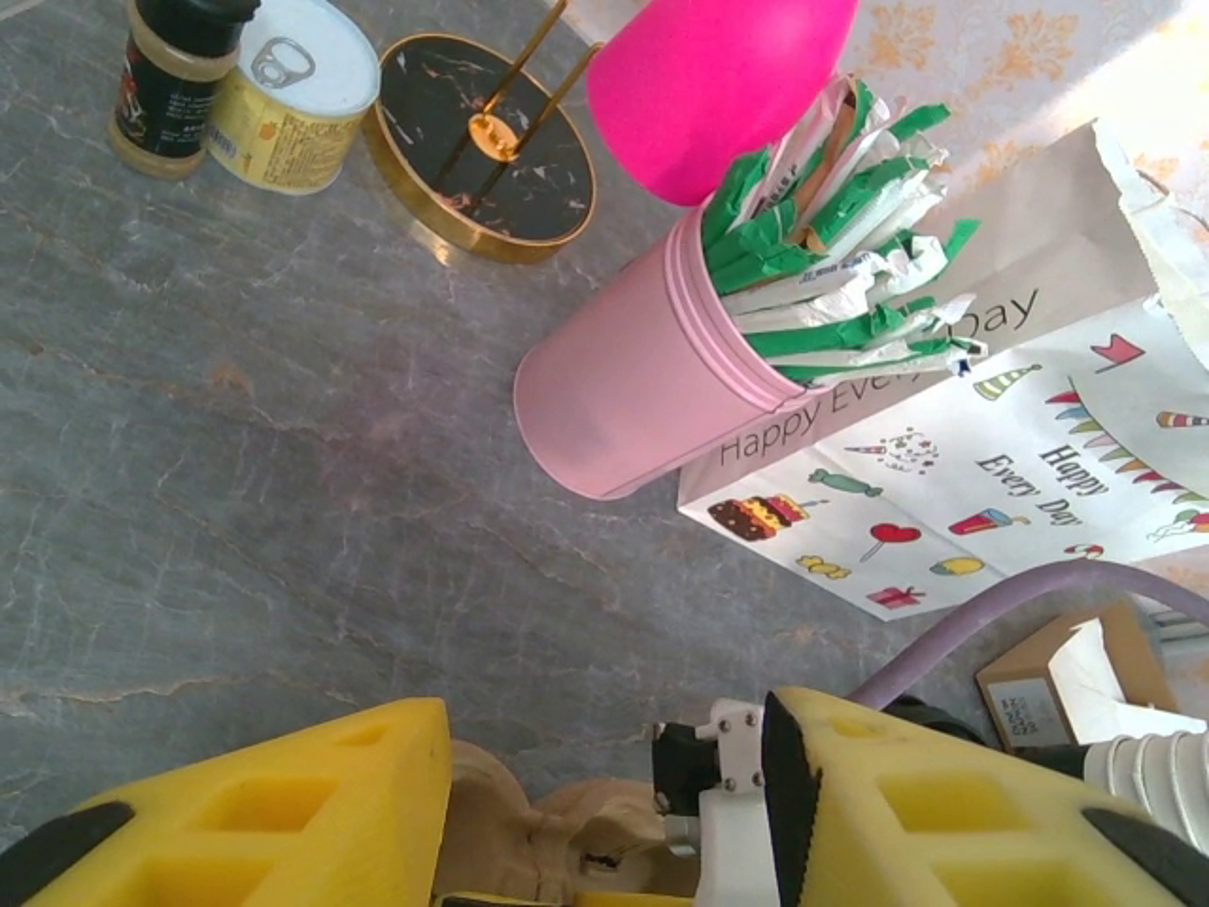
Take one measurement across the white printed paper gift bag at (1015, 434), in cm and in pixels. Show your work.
Actual span ~ 28.8 cm
Endpoints: (851, 602), (1196, 249)
Span in the image = sqrt((1196 - 851)**2 + (602 - 249)**2) = 494 px
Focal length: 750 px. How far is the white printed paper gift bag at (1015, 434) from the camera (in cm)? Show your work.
Depth = focal length * actual span / span in the image = 750 * 28.8 / 494 = 43.7 cm
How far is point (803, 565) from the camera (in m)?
0.505
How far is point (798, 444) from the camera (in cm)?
40.0
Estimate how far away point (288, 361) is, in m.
0.353
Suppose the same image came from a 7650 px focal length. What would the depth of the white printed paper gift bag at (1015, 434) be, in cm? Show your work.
Depth = focal length * actual span / span in the image = 7650 * 28.8 / 494 = 446.0 cm
